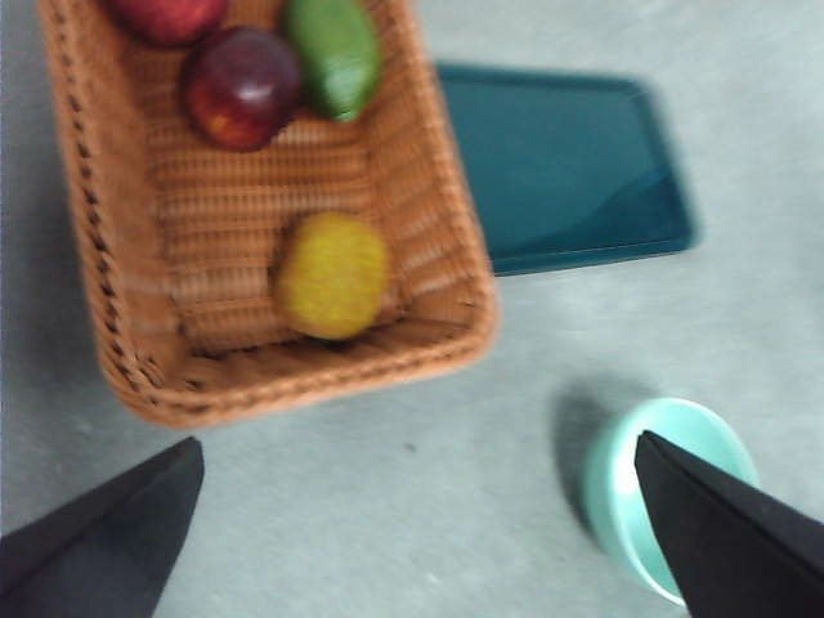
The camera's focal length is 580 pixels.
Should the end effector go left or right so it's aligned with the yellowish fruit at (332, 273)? left
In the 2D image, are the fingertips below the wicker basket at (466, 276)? yes
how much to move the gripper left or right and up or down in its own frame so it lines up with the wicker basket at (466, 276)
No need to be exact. right: 1 in and down: 1 in
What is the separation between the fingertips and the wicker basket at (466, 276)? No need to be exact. 8 in
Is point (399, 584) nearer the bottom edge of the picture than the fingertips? yes
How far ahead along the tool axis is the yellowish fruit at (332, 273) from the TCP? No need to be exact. 7 in
